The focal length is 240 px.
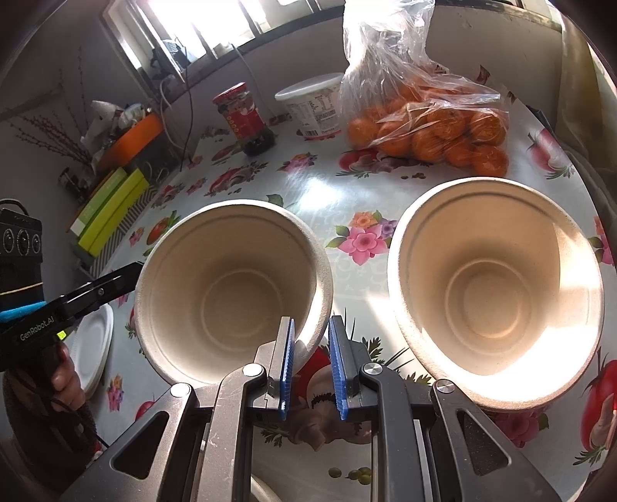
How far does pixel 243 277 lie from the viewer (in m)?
0.182

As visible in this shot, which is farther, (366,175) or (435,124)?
(366,175)

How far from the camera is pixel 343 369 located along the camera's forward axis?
0.265 feet

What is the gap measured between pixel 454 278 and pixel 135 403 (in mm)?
325

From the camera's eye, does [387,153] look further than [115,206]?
No

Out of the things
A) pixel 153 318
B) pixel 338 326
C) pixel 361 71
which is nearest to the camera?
pixel 338 326

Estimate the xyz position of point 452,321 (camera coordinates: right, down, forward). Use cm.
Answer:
(8.8, 3.5, 12.2)

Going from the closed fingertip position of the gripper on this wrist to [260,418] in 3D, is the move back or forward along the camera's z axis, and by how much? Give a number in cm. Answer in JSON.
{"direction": "back", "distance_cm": 6.4}

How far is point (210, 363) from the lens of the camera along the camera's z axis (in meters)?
0.144

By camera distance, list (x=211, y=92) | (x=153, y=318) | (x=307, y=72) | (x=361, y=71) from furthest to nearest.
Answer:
(x=211, y=92)
(x=307, y=72)
(x=361, y=71)
(x=153, y=318)

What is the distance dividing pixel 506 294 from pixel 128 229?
77.0 cm

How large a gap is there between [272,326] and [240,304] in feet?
0.102

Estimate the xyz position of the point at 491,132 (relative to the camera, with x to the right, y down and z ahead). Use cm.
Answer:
(17.0, -12.1, 14.6)

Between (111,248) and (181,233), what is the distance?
550mm

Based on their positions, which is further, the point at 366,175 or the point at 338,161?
the point at 338,161

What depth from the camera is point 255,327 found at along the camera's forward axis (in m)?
0.168

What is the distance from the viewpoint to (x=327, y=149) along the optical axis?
0.313 meters

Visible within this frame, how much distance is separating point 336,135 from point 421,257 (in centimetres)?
29.6

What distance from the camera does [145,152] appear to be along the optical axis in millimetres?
553

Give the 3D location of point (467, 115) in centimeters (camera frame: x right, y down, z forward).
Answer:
(15.2, -14.0, 15.5)

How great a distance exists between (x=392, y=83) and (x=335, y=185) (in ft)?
0.468

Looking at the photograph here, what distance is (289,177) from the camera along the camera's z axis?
0.297 meters

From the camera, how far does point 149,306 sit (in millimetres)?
136

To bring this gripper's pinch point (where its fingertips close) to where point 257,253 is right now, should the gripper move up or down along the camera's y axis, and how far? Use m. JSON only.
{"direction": "up", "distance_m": 0.044}

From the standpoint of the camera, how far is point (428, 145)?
200mm

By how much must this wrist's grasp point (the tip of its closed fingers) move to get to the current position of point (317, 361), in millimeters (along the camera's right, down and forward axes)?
(5, 29, 18)

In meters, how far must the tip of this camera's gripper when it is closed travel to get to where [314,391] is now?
0.046
